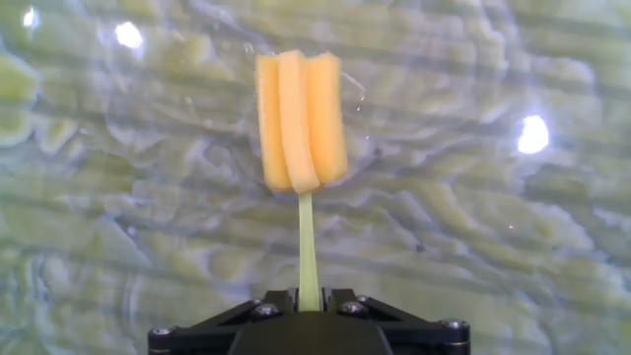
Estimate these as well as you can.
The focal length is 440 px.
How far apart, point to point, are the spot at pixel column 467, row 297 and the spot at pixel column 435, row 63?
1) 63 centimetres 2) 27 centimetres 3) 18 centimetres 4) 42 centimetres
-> 3) 18 centimetres
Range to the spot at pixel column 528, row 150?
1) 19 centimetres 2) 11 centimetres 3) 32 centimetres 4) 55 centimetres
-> 3) 32 centimetres
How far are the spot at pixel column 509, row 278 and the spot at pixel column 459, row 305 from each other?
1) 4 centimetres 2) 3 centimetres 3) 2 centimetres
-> 1) 4 centimetres
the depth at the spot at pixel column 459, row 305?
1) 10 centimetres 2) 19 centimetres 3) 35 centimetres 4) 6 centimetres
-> 3) 35 centimetres
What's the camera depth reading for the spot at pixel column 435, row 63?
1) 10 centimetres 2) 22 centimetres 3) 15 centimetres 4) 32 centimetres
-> 4) 32 centimetres
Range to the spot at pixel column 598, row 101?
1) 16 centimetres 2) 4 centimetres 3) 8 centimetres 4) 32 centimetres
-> 4) 32 centimetres
